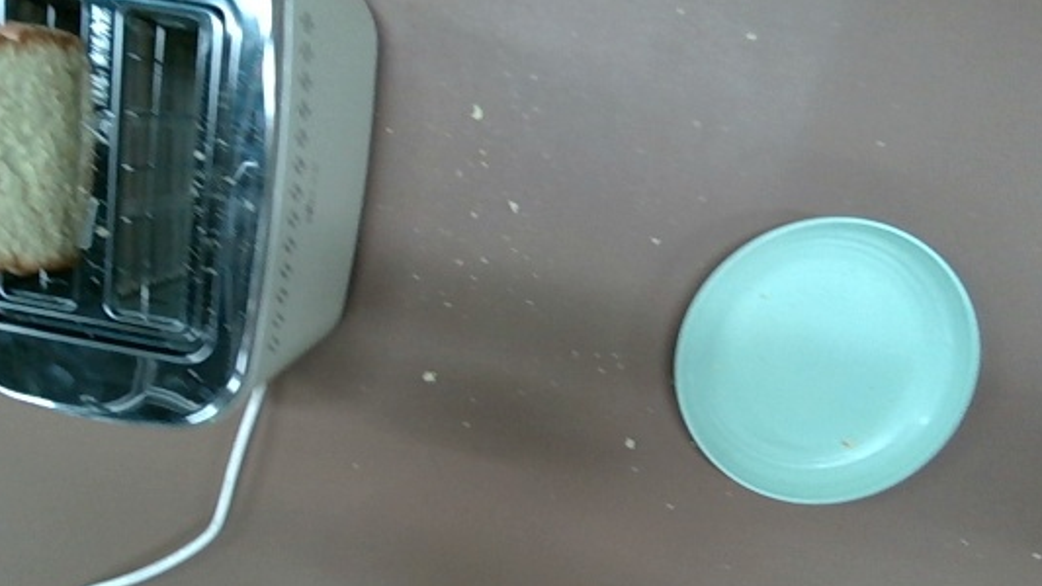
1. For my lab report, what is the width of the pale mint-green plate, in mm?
200
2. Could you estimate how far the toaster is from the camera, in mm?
322
